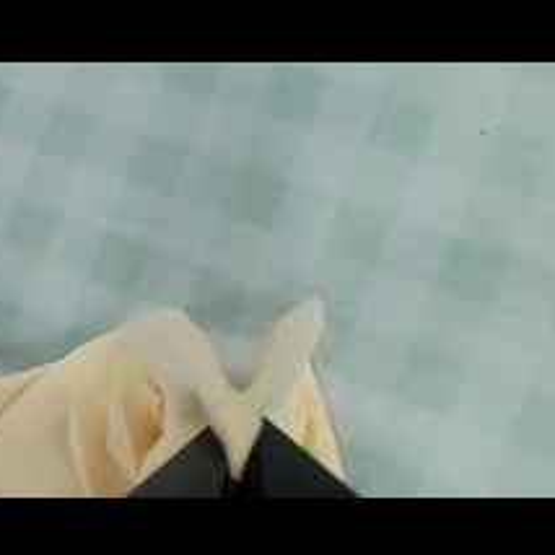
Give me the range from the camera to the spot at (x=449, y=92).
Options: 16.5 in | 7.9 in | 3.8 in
16.5 in
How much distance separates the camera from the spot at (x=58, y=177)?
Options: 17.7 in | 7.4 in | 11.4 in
17.7 in
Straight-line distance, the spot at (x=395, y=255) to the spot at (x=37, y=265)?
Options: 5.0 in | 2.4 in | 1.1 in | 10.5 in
10.5 in
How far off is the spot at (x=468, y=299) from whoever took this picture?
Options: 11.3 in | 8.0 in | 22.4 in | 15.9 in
15.9 in
